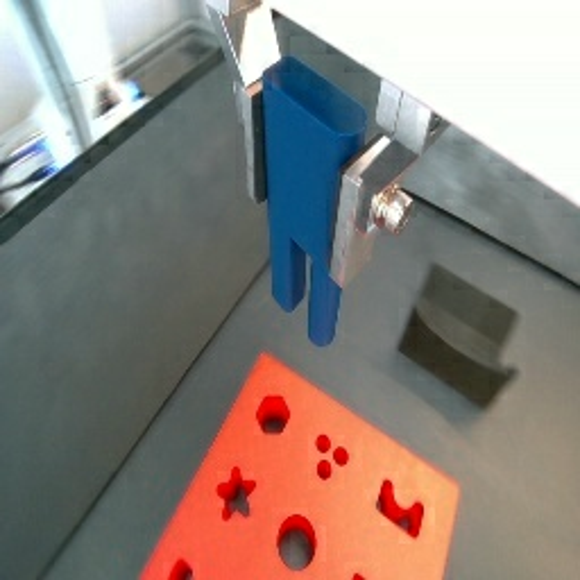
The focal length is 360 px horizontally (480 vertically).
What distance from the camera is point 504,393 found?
1.458 feet

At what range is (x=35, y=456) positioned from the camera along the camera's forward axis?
34.7 cm

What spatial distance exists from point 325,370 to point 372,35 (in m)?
0.400

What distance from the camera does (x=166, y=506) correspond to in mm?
382

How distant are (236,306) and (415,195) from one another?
0.339 meters

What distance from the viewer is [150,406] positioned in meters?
0.420

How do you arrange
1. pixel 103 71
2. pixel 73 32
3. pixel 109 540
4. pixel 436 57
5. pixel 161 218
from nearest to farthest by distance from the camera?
pixel 436 57
pixel 109 540
pixel 161 218
pixel 73 32
pixel 103 71

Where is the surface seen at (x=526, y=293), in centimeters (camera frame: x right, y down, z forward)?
(35.9, 0.1, 51.8)

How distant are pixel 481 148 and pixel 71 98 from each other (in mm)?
635

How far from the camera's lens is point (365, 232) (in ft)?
0.390

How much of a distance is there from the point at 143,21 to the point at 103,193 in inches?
27.66

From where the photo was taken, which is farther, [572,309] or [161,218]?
[572,309]

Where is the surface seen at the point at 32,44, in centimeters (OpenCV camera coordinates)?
(-38.6, -28.8, 54.3)

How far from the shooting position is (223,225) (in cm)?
48.8

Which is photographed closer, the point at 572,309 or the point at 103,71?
the point at 572,309

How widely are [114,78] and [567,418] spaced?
730 millimetres

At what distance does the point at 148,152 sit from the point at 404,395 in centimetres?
38.6

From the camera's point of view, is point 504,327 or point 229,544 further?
point 504,327

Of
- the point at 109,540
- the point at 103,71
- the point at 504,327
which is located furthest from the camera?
the point at 103,71

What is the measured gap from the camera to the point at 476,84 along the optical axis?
6.7 centimetres

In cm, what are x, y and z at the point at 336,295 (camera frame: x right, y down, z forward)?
(2.5, 0.1, 16.6)

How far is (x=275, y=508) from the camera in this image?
335mm

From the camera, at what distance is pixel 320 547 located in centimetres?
32.0
